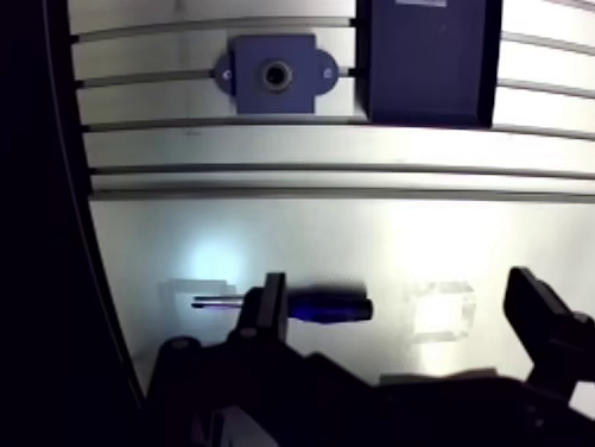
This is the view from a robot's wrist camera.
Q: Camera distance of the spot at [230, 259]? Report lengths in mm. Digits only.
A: 512
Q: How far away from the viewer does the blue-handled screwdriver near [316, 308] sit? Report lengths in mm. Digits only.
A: 513
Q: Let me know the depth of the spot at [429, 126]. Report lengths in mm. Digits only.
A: 421
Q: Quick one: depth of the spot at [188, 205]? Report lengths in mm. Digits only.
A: 481
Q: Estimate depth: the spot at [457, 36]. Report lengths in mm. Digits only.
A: 397
